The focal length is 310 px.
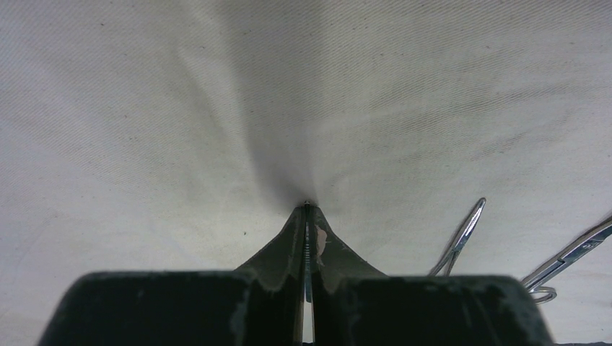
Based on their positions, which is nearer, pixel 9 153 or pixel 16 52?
pixel 16 52

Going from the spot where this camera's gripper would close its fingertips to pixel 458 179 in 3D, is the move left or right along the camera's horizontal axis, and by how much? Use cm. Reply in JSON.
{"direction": "right", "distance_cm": 6.5}

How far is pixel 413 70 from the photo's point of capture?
0.10 m

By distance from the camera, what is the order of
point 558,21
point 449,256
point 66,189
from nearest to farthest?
point 558,21, point 66,189, point 449,256

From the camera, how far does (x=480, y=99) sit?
0.10 m

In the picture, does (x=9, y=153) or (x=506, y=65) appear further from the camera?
(x=9, y=153)

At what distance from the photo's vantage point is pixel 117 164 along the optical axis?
0.13 meters

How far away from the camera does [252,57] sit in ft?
0.31

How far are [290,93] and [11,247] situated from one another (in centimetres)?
20.0

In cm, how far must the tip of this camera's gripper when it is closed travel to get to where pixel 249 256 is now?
5.8

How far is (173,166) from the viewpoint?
0.13 metres

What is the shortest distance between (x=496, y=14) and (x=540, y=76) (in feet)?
0.09

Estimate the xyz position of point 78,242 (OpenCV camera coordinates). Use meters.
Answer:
(-0.134, 0.040, 0.178)

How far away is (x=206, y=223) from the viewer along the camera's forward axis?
0.16m

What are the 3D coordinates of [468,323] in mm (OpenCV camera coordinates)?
(15, 15, 30)

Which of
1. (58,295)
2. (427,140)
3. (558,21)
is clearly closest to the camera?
(558,21)

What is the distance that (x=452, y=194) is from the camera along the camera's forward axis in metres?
0.14

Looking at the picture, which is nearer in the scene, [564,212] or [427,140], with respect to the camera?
[427,140]

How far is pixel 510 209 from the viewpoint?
0.481 ft

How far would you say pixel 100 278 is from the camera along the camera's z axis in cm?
3.3

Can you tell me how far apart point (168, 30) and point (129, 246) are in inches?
5.51

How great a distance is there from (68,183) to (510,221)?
0.689 feet

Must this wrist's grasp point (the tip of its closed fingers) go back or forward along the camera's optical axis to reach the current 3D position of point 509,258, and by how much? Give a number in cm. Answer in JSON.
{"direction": "forward", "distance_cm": 3.3}

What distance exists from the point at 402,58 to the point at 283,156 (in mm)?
57

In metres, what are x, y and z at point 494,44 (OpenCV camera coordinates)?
(0.053, -0.037, 0.089)

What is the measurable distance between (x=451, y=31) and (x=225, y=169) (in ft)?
0.31

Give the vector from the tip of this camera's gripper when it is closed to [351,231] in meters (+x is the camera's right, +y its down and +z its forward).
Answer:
(0.023, 0.012, 0.014)
